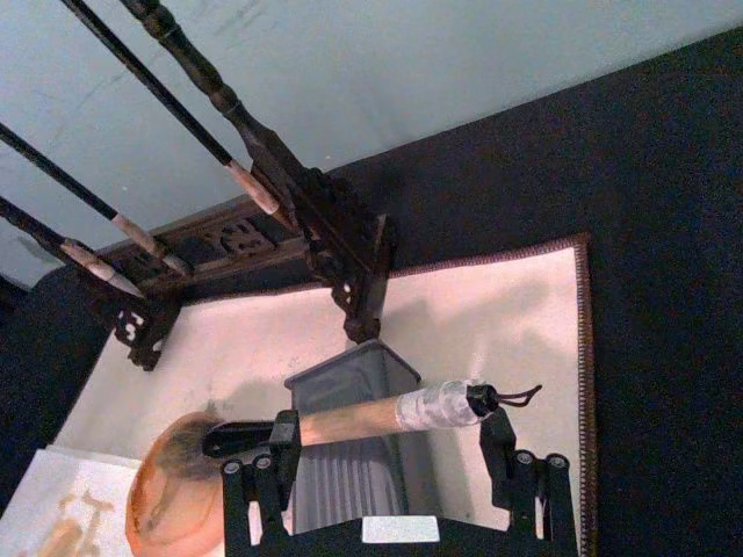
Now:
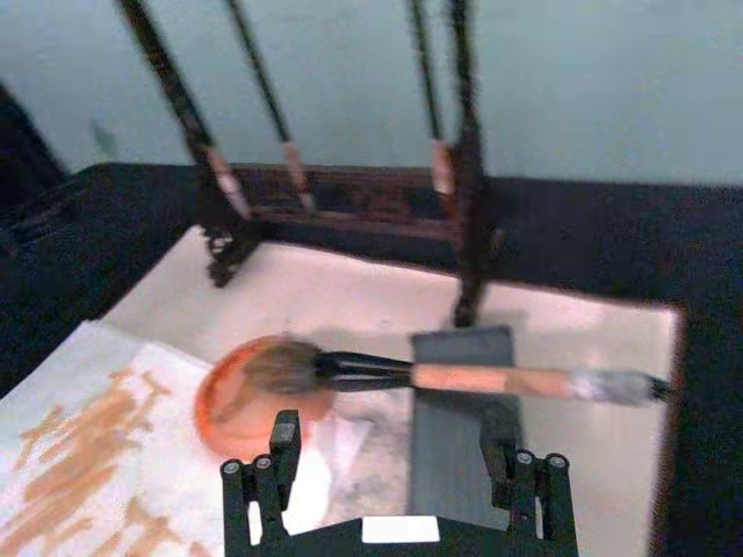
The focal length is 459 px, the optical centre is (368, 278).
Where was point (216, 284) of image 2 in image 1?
[145, 369]
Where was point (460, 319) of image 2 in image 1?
[355, 335]
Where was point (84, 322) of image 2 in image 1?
[37, 451]
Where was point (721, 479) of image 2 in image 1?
[654, 440]
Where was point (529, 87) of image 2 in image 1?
[364, 50]
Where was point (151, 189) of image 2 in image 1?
hidden
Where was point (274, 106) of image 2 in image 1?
[79, 187]
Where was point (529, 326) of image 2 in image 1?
[432, 315]
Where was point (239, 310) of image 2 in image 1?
[167, 390]
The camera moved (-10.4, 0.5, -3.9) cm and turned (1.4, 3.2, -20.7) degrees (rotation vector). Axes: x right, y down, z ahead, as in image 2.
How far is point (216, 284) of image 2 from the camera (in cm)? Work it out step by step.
In image 1: (145, 369)
Lens distortion: small
Corrected for the turn = (145, 369) rotated by (-1.4, -3.2, 20.7) degrees = (91, 291)
Parallax in x = 91 − 216 = -125 px
Pixels from centre = 91 − 368 = -277 px
Depth = (focal length × move right − pixels from centre × move ahead) ÷ parallax = (459 × (-10.4) − (-277) × (-3.9)) ÷ (-125) = (-4773.6 − 1080.3) ÷ (-125) = -5853.9 ÷ (-125) = 46.8 cm
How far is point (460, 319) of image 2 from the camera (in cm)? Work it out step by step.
In image 1: (355, 335)
Lens distortion: small
Corrected for the turn = (355, 335) rotated by (-1.4, -3.2, 20.7) degrees = (308, 334)
Parallax in x = 308 − 460 = -152 px
Pixels from centre = 308 − 368 = -60 px
Depth = (focal length × move right − pixels from centre × move ahead) ÷ parallax = (459 × (-10.4) − (-60) × (-3.9)) ÷ (-152) = (-4773.6 − 234) ÷ (-152) = -5007.6 ÷ (-152) = 32.9 cm
